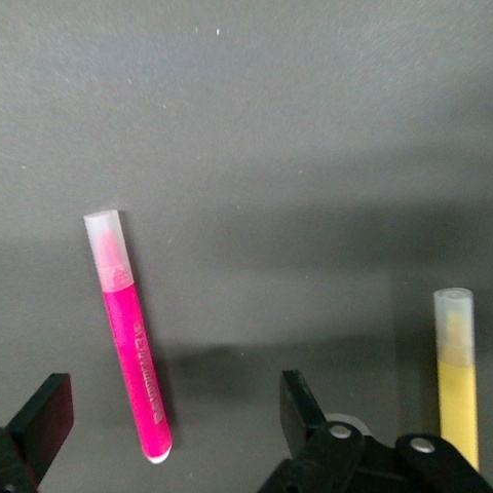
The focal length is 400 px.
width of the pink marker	1.5 centimeters
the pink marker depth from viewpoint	18.4 centimeters
